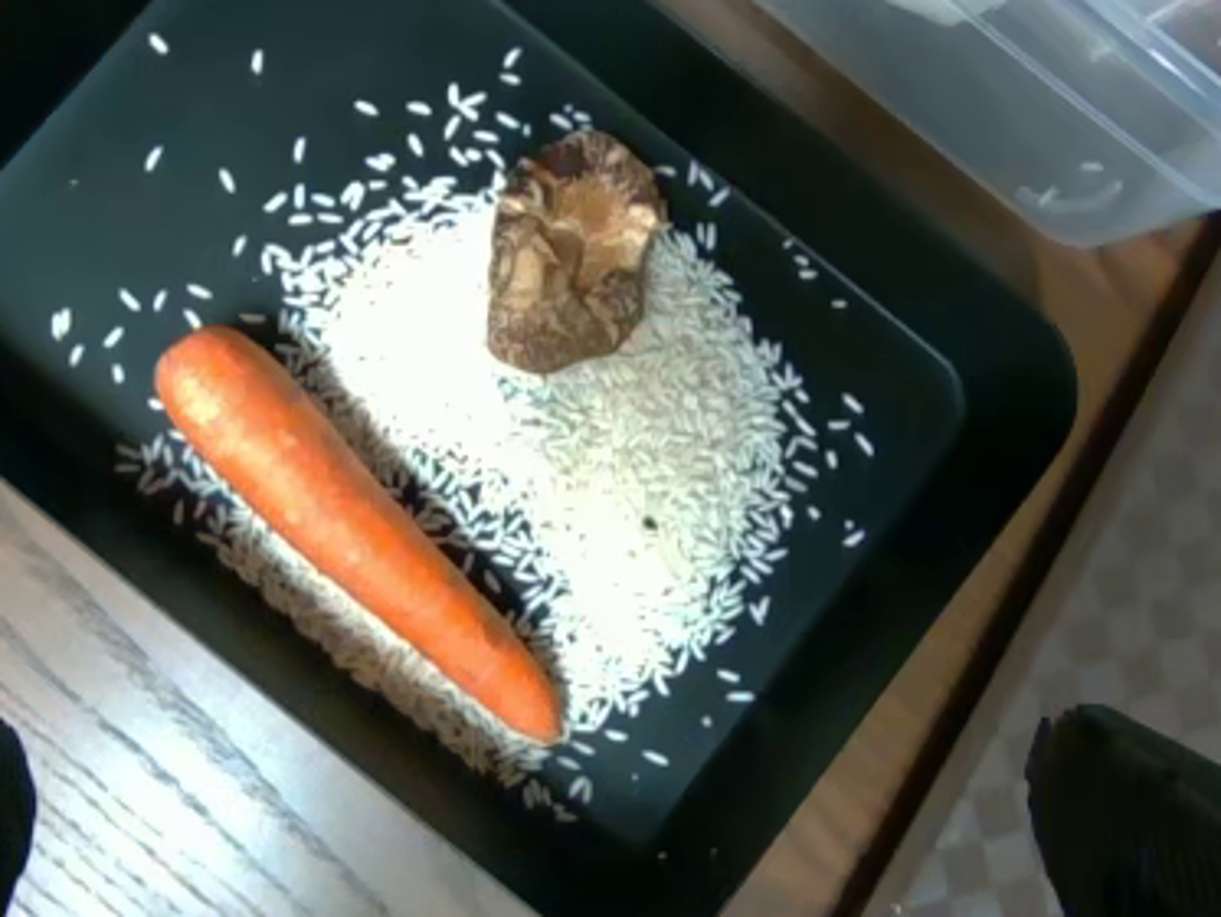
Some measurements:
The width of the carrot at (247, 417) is 22 millimeters.
